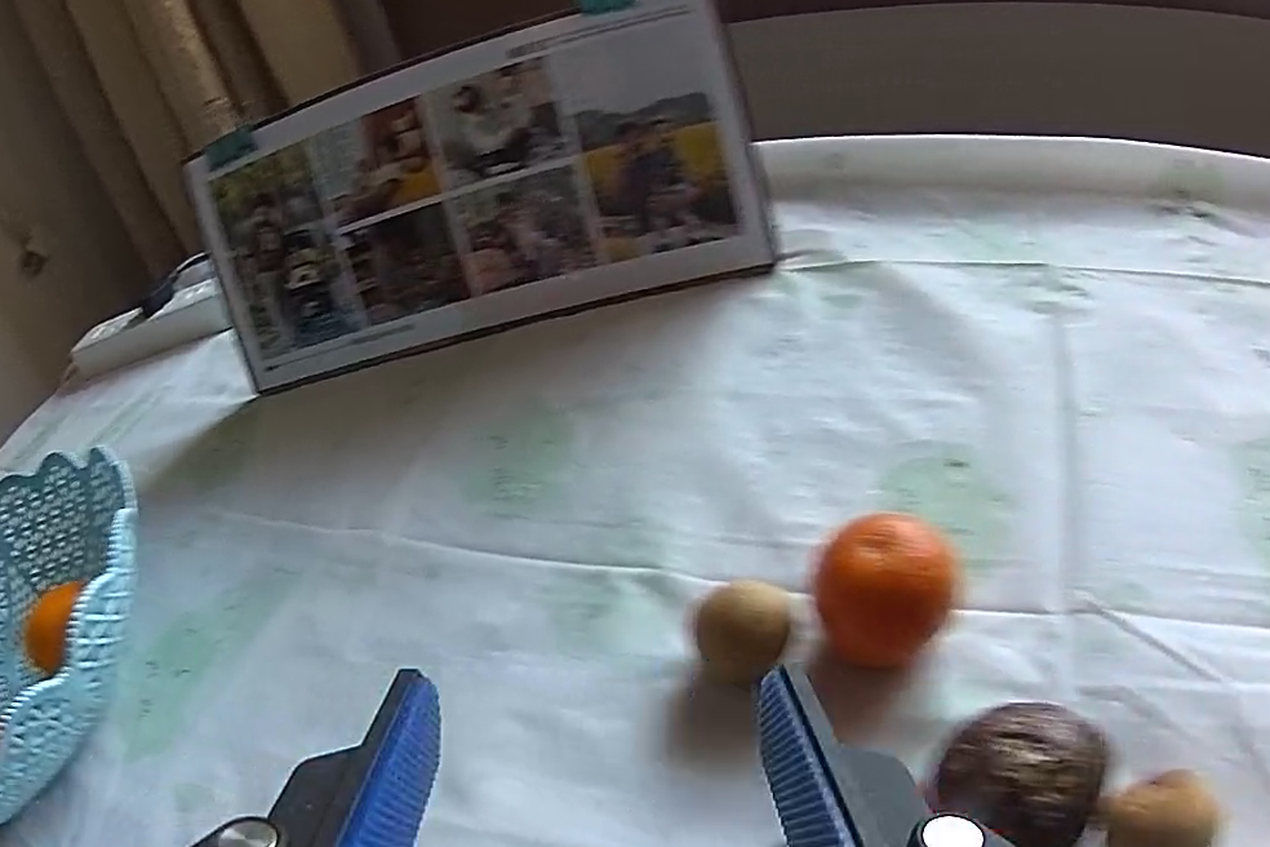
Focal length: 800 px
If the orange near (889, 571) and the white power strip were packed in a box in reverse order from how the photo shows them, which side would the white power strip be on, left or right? right
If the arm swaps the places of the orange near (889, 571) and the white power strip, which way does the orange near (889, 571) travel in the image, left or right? left
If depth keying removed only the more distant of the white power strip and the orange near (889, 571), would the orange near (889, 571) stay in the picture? yes
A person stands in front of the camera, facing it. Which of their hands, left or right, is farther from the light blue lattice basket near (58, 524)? left
